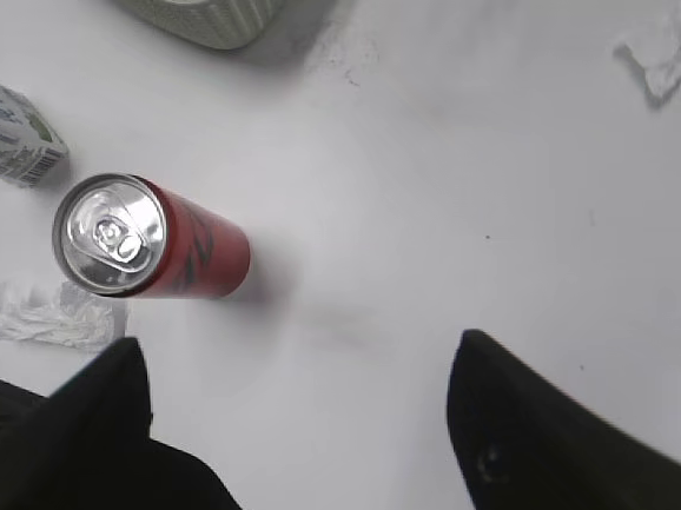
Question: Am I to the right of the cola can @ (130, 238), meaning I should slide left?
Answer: yes

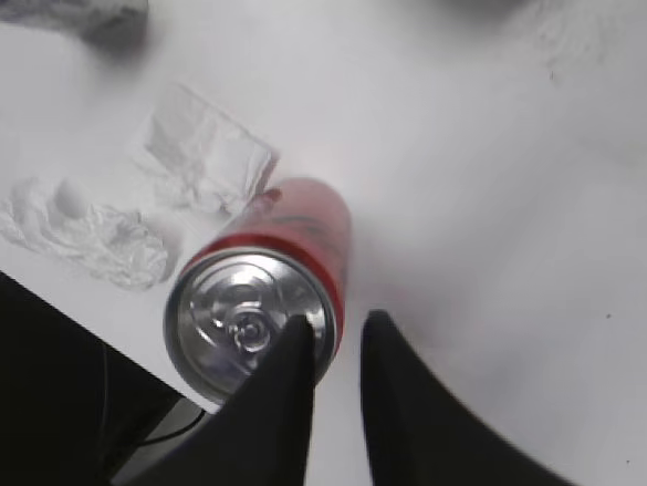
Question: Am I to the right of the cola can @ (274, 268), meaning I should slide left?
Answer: yes

